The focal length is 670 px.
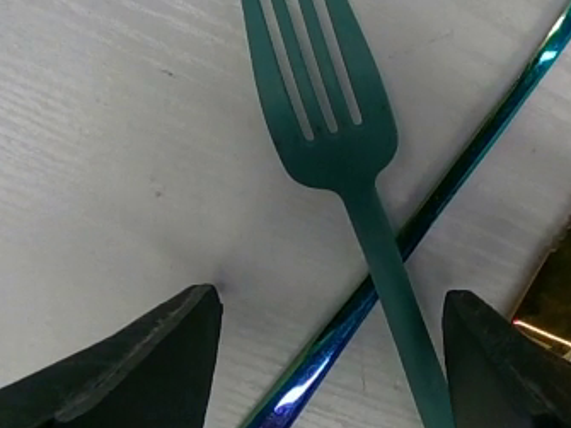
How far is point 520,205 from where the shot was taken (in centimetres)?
14.3

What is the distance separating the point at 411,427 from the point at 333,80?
0.091 metres

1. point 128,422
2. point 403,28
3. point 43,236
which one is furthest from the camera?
point 43,236

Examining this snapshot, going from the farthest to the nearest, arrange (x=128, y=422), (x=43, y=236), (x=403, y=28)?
(x=43, y=236) → (x=403, y=28) → (x=128, y=422)

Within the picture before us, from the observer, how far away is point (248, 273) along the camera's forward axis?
0.152 m

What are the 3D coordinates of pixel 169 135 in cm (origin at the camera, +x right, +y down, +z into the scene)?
(-2.4, -1.6, 14.1)

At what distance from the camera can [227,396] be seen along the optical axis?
0.165 meters

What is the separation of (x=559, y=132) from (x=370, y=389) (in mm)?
76

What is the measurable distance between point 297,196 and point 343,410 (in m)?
0.058

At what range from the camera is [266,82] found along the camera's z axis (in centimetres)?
13.4

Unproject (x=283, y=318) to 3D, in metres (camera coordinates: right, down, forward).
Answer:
(0.000, 0.024, 0.156)

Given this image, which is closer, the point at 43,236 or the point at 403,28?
the point at 403,28

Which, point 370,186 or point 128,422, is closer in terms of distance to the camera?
point 128,422

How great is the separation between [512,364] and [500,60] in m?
0.066

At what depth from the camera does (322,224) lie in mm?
147

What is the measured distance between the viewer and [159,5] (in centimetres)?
13.2

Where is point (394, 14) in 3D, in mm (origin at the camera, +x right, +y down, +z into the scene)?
(21, -39, 129)

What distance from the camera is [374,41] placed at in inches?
5.18

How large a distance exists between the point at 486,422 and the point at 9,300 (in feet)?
0.364

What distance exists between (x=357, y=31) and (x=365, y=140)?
2.1cm

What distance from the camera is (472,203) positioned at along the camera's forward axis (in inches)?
5.64

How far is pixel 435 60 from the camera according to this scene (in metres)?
0.132
